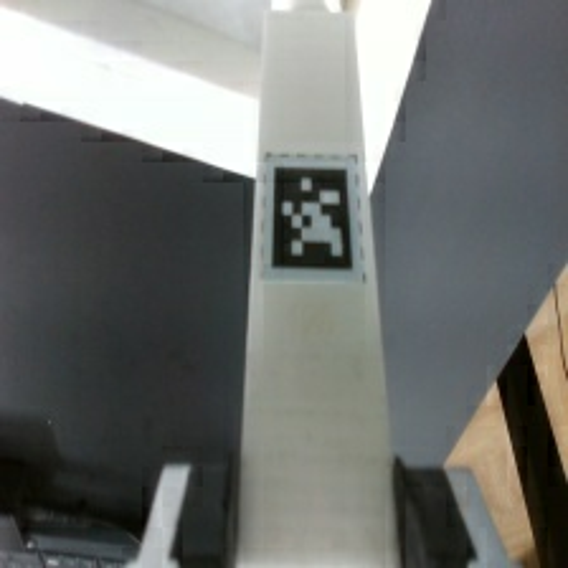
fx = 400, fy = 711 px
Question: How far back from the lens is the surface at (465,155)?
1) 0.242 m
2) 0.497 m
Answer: 1) 0.242 m

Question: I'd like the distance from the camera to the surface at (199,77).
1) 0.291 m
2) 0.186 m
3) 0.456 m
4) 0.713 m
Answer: 2) 0.186 m

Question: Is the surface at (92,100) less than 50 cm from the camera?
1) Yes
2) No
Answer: 1) Yes

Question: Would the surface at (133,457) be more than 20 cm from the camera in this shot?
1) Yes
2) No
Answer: 1) Yes

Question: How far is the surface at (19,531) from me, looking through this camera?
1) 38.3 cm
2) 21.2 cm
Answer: 1) 38.3 cm

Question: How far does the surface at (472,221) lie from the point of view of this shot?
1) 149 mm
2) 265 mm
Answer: 2) 265 mm

